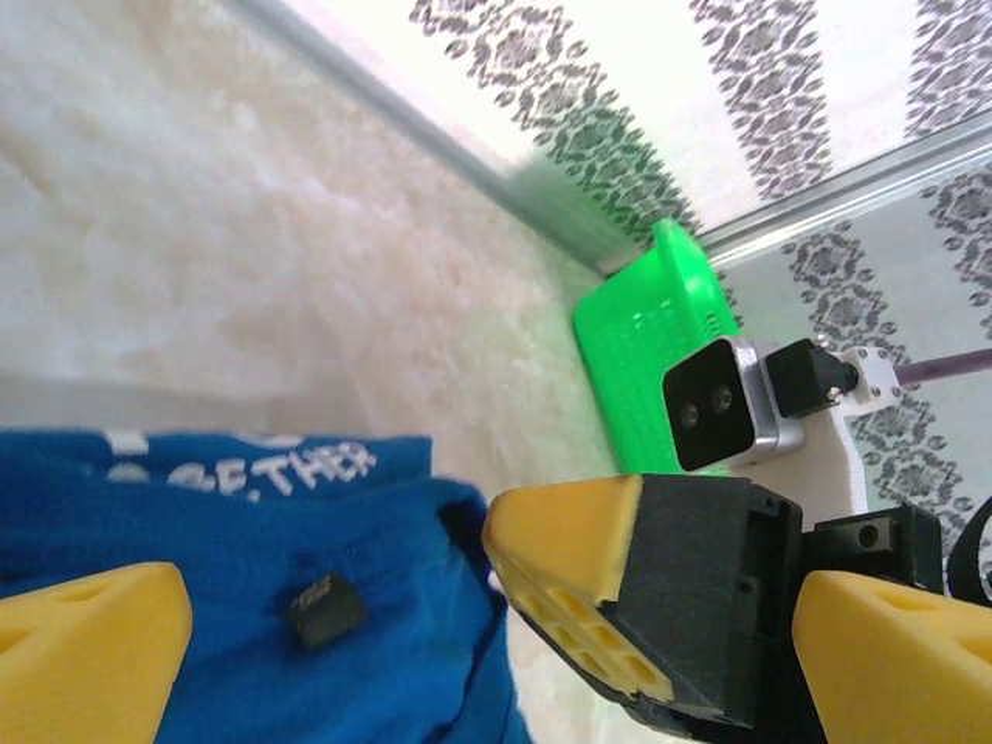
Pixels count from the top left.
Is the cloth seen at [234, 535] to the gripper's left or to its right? left
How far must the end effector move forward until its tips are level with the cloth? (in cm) 3.8
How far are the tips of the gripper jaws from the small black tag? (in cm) 5.9
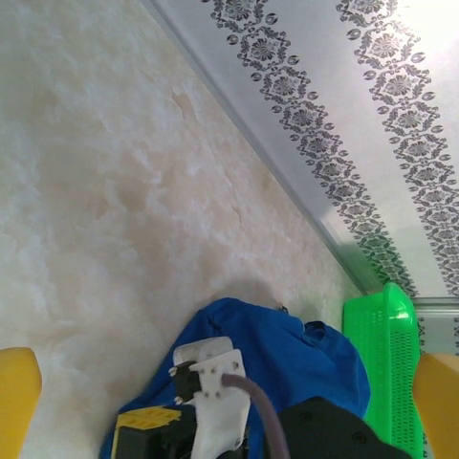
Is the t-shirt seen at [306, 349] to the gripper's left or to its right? right
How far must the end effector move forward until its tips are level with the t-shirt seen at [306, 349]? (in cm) 29.5
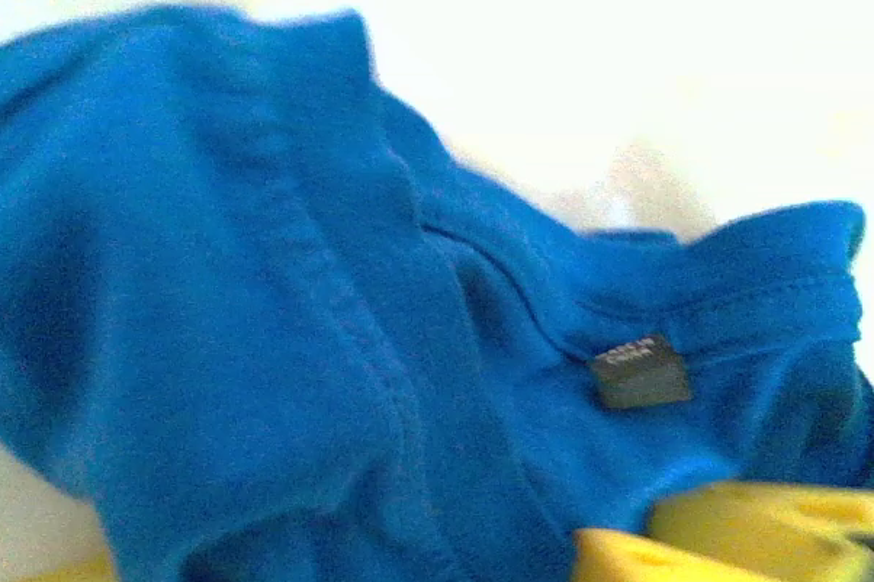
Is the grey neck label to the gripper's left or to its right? right
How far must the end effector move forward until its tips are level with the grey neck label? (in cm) 2.9
